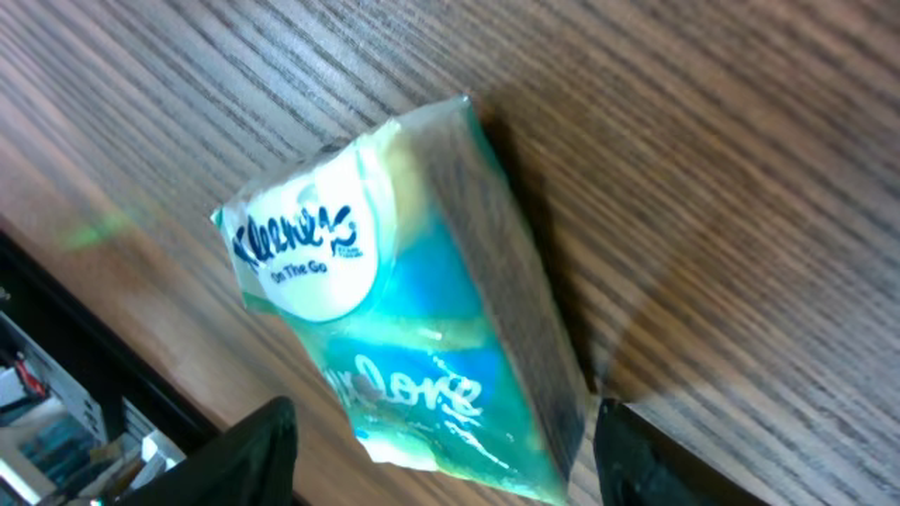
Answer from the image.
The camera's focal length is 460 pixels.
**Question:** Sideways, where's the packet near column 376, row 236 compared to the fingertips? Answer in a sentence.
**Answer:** Centering the tool tip on the packet calls for a sideways translation of 0.9 centimeters to the left.

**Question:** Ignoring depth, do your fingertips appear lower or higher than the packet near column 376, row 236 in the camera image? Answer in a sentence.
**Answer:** In the camera image, the fingertips appear lower than the packet near column 376, row 236.

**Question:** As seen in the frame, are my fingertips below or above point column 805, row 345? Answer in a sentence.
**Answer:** In the frame, the fingertips are below point column 805, row 345.

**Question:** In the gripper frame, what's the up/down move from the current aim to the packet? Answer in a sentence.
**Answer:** For the arm to point straight at the packet, its up/down shift in the gripper's own frame is 4.7 centimeters up.

